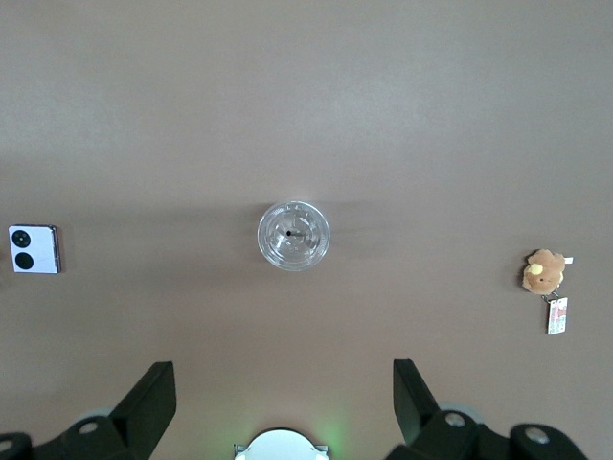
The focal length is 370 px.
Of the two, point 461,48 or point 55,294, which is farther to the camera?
point 55,294

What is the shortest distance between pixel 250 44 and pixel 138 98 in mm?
203

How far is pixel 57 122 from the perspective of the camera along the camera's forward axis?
610mm

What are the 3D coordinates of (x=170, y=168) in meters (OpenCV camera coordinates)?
(-0.234, -0.107, 0.624)

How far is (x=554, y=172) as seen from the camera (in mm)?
620

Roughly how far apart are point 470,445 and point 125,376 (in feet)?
2.489

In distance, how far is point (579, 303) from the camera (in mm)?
669

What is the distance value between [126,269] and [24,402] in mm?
354

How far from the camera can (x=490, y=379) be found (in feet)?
2.308

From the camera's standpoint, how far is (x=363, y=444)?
0.735m

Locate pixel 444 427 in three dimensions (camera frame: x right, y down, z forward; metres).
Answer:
(0.037, 0.054, 0.100)

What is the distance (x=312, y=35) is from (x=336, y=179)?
0.751 feet

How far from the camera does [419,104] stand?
60.0 centimetres

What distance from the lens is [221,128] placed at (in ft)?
2.002

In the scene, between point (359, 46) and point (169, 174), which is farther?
point (169, 174)

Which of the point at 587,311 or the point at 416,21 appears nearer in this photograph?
the point at 416,21

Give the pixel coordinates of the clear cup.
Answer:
[294, 236]

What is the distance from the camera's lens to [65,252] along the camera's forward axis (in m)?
0.654
